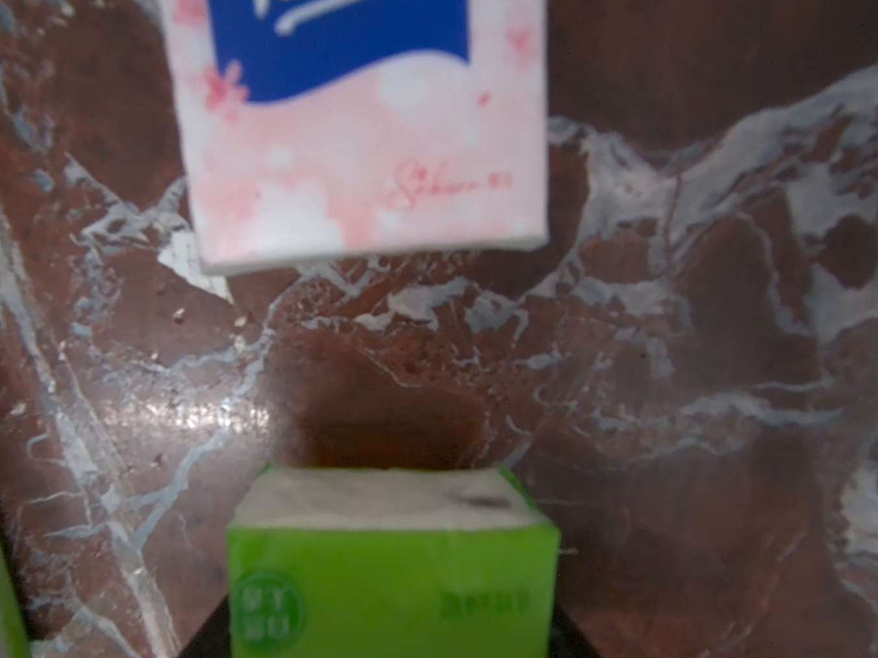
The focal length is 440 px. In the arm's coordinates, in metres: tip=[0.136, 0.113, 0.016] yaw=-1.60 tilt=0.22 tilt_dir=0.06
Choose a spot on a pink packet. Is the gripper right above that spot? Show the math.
Pink packet: at (362, 115)
Where the gripper would land: (388, 545)
Offset right in the picture ~ -0.003 m
Offset up in the picture ~ 0.084 m
Picture right, in the arm's axes = (cos(yaw), sin(yaw)) = (cos(-1.60), sin(-1.60)) = (-0.029, -1.000)
Picture up, in the arm's axes = (-sin(yaw), cos(yaw)) = (1.000, -0.029)
Move = offset right * picture right + offset up * picture up = -0.003 * (-0.029, -1.000) + 0.084 * (1.000, -0.029) = (0.084, 0.001) m
New position = tip + move = (0.136, 0.113) + (0.084, 0.001) = (0.220, 0.114) m
Distance to move = sqrt(0.084**2 + 0.001**2) = 0.084 m
Lined up (within 0.02 m)? 0.084 >= 0.02, so no
